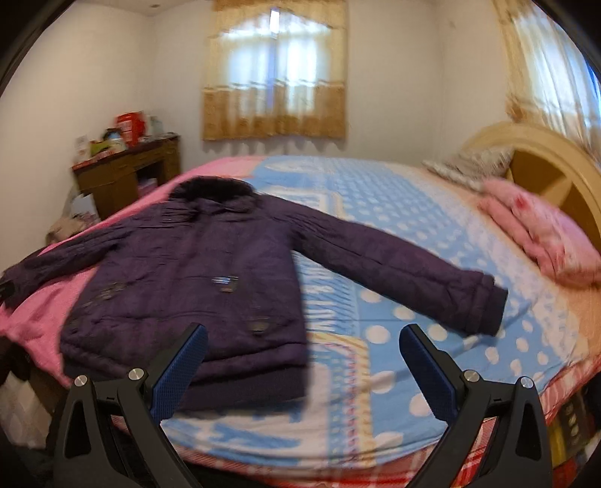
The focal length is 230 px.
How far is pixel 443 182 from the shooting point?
1.04 m

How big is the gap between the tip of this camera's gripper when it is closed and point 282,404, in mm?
140

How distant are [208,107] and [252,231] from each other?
233.2cm

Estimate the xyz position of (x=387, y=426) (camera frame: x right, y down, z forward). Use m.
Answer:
(0.087, 0.175, 0.173)

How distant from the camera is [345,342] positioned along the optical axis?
27.0 centimetres

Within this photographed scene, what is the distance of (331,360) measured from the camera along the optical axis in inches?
9.75

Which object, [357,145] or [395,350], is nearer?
[395,350]

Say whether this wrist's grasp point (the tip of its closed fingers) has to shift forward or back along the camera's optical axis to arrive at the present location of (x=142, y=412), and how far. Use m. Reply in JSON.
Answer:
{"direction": "back", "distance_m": 0.085}

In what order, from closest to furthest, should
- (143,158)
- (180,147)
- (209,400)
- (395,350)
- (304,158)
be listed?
(209,400) < (395,350) < (304,158) < (143,158) < (180,147)

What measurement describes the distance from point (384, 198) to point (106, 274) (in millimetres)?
788

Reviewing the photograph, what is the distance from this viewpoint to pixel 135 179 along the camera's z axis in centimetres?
162.5

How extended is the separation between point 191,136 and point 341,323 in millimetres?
2681

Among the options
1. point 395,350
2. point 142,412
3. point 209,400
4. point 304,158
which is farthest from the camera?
point 304,158

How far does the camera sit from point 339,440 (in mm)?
165

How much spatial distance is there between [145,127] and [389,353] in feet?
9.20

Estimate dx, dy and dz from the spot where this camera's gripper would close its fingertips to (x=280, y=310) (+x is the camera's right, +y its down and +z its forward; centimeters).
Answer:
(-2.7, 3.0, 14.1)

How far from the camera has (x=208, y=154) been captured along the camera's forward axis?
223.7cm

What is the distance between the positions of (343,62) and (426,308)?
7.722 ft

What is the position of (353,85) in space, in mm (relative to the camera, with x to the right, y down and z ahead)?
(499, -1636, 1733)

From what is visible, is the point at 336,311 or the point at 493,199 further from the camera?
the point at 493,199

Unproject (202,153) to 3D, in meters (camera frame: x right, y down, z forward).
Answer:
(-1.126, -1.144, 2.236)

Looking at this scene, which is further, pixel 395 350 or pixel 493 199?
pixel 493 199

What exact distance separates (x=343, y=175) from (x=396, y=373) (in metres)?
0.86

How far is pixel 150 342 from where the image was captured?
0.632ft

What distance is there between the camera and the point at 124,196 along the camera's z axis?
153.6 centimetres

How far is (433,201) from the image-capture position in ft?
2.42

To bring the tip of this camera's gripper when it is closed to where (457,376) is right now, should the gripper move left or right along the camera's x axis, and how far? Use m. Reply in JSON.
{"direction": "right", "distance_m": 0.058}
